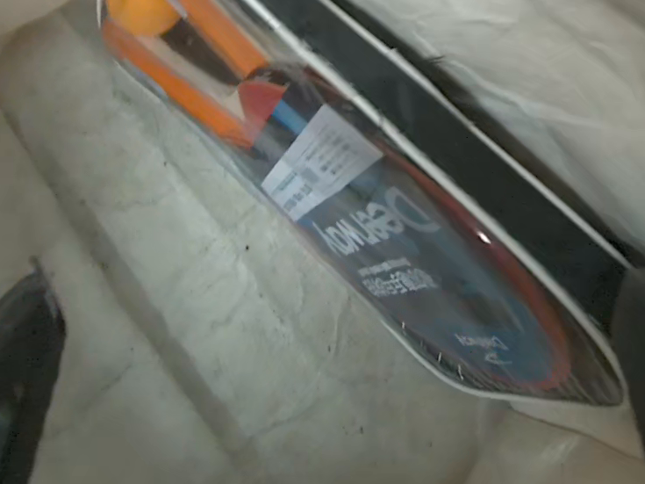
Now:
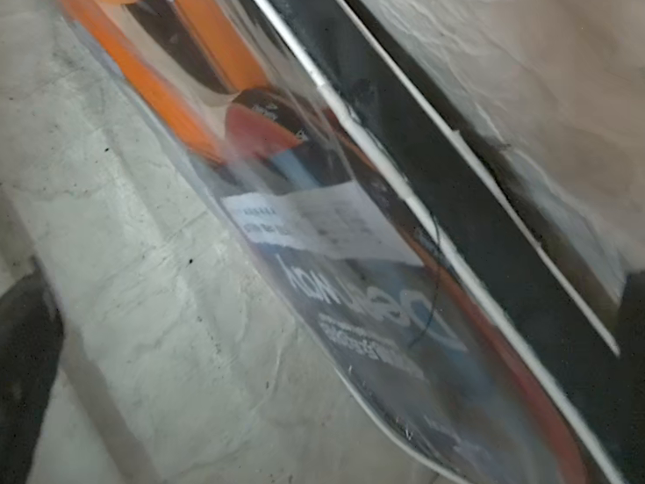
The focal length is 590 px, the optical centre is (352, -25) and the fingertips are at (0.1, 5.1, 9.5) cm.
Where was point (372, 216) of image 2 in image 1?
[344, 130]
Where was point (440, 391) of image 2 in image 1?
[448, 291]
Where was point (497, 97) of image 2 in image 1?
[418, 17]
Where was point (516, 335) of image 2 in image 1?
[461, 193]
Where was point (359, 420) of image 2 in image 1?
[418, 373]
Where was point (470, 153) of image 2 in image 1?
[409, 66]
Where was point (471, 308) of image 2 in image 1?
[427, 183]
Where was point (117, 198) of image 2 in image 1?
[178, 202]
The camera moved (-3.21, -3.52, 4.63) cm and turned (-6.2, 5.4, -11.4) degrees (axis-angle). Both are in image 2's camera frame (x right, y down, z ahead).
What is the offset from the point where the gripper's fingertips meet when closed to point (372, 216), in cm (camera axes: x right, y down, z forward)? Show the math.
Same point in image 1: (344, 130)
Lens distortion: small
Corrected for the turn = (344, 130) rotated by (6.2, -5.4, 11.4) degrees = (265, 55)
Disparity in y = 55 − 216 = -161 px
Pixels from centre = 55 − (-25) = 80 px
Depth = (focal length × move down − pixels from centre × move ahead) ÷ disparity = (590 × (-3.52) − 80 × 4.63) ÷ (-161) = (-2076.8 − 370.4) ÷ (-161) = -2447.2 ÷ (-161) = 15.2 cm
Right of the camera ≈ 0.5 cm
Down from the camera ≈ 5.8 cm
Offset = (right, down, depth) − fingertips = (0.5, 5.8, 15.2) − (0.1, 5.1, 9.5) = (0.4, 0.7, 5.7) cm
Between the fingers? no
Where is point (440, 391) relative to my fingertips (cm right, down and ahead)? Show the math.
Same point in image 1: (448, 291)
Lens distortion: small
Corrected for the turn = (448, 291) rotated by (6.2, -5.4, 11.4) degrees = (334, 218)
Disparity in y = 218 − 391 = -173 px
Pixels from centre = 218 − (-25) = 243 px
Depth = (focal length × move down − pixels from centre × move ahead) ÷ disparity = (590 × (-3.52) − 243 × 4.63) ÷ (-173) = (-2076.8 − 1125.09) ÷ (-173) = -3201.89 ÷ (-173) = 18.5 cm
Right of the camera ≈ 2.8 cm
Down from the camera ≈ 12.1 cm
Offset = (right, down, depth) − fingertips = (2.8, 12.1, 18.5) − (0.1, 5.1, 9.5) = (2.7, 7.0, 9.0) cm
Between the fingers? no
